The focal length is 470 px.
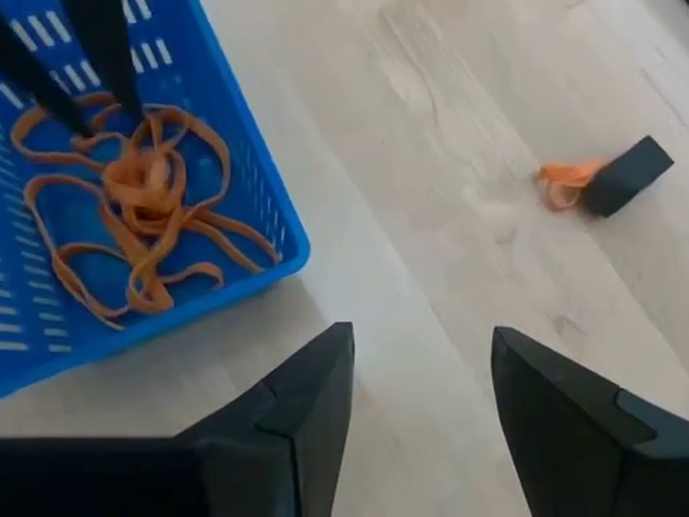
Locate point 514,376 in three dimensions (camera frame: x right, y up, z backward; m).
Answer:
(0.033, -0.023, -0.087)

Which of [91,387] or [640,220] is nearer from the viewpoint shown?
[91,387]

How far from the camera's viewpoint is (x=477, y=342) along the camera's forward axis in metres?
0.216

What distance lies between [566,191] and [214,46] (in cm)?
18.0

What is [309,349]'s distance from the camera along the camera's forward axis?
0.088 metres

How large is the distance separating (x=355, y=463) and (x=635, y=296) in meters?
0.161

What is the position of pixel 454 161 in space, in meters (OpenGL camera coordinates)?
(0.058, 0.051, -0.243)

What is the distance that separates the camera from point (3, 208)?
7.93 inches

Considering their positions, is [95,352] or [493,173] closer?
[95,352]

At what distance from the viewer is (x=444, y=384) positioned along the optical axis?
0.688ft

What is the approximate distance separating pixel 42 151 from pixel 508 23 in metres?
0.258

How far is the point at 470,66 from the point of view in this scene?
26.0 centimetres

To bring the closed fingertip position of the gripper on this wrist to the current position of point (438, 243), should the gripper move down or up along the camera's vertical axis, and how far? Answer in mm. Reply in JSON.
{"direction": "up", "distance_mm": 27}

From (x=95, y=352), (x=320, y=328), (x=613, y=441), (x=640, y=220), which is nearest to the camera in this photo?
(x=613, y=441)

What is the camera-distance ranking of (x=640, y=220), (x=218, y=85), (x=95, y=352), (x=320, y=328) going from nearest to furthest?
(x=95, y=352) → (x=218, y=85) → (x=320, y=328) → (x=640, y=220)

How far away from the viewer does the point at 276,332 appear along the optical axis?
0.214m

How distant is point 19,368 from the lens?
0.167 meters

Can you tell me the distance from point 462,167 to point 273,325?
12.6cm

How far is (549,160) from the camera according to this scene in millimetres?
245

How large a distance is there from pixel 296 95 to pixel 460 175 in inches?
3.80

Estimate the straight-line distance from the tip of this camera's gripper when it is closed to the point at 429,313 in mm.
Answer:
113

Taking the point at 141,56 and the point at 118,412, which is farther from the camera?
the point at 141,56

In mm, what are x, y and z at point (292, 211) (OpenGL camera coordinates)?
(-18, 17, -168)

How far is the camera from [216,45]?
0.615 ft

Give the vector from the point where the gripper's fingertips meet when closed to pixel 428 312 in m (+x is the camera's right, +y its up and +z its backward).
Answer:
(0.021, -0.006, -0.111)

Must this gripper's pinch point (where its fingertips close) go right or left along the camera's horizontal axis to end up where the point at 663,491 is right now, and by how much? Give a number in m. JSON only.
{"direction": "right", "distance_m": 0.016}

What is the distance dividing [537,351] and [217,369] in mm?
156
